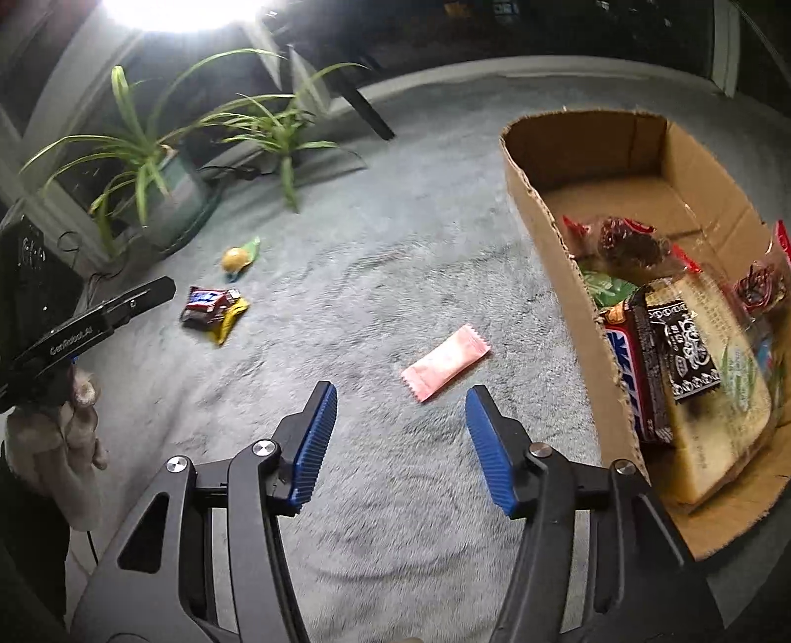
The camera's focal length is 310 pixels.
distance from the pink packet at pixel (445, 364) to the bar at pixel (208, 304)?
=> 8.3 inches
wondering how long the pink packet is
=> 2.0 inches
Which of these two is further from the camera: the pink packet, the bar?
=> the bar
